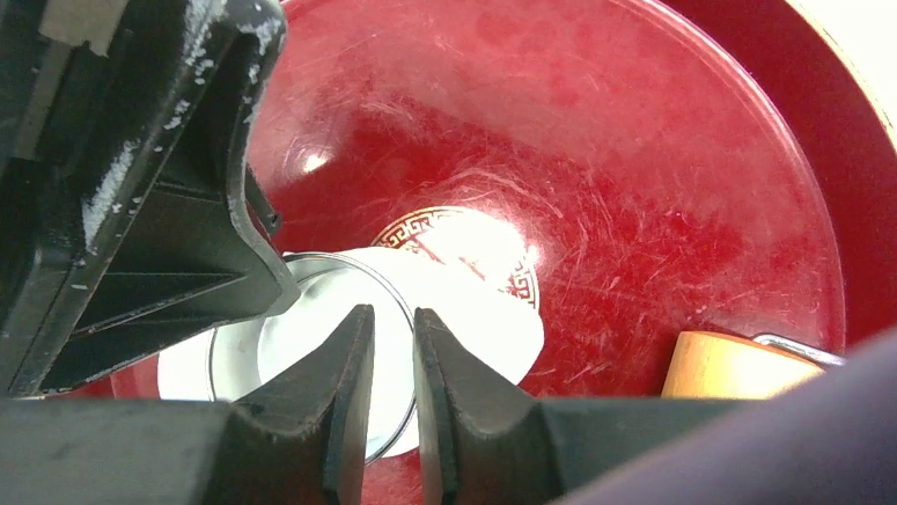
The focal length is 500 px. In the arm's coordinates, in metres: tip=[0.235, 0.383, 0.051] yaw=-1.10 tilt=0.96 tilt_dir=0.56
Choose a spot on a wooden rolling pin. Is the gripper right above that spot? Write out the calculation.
Wooden rolling pin: at (725, 366)
Going straight down, the gripper lands at: (408, 312)
Offset right in the picture ≈ 0.098 m
Offset up in the picture ≈ -0.014 m
Picture right, in the arm's axes = (cos(yaw), sin(yaw)) = (cos(-1.10), sin(-1.10)) = (0.454, -0.891)
Picture up, in the arm's axes = (-sin(yaw), cos(yaw)) = (0.891, 0.454)
Move = offset right * picture right + offset up * picture up = 0.098 * (0.454, -0.891) + (-0.014) * (0.891, 0.454) = (0.032, -0.094) m
Goal = tip + move = (0.235, 0.383) + (0.032, -0.094) = (0.267, 0.289) m
Distance to move = sqrt(0.032^2 + (-0.094)^2) = 0.099 m
Lined up (within 0.02 m)? 0.099 >= 0.02, so no
